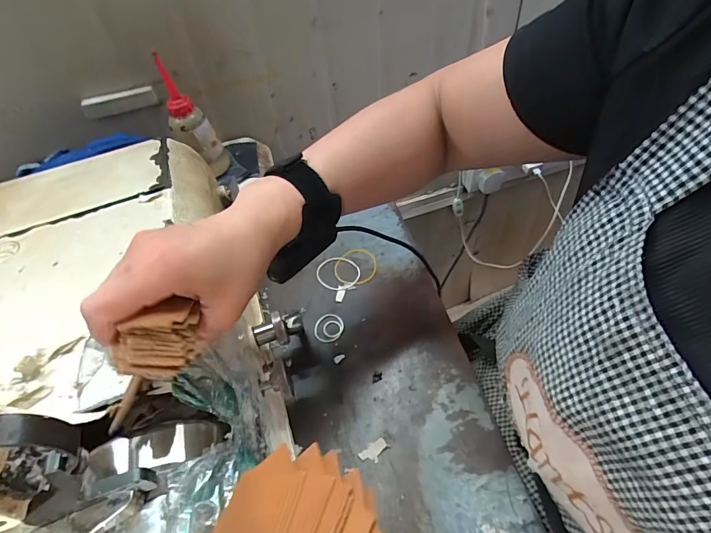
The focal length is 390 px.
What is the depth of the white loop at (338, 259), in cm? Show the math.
Edges: (315, 273), (361, 273)
Physical size ≈ 5.6 cm
Size in pixels = 361 − 315 = 46 px
Distance = focal length × physical size / size in pixels = 390 × 5.6 / 46 = 47.5 cm
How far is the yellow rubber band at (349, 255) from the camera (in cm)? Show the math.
Edges: (334, 265), (378, 265)
Physical size ≈ 5.5 cm
Size in pixels = 378 − 334 = 44 px
Distance = focal length × physical size / size in pixels = 390 × 5.5 / 44 = 48.8 cm
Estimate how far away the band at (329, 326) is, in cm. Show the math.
Edges: (314, 328), (344, 328)
Physical size ≈ 3.4 cm
Size in pixels = 344 − 314 = 30 px
Distance = focal length × physical size / size in pixels = 390 × 3.4 / 30 = 44.2 cm
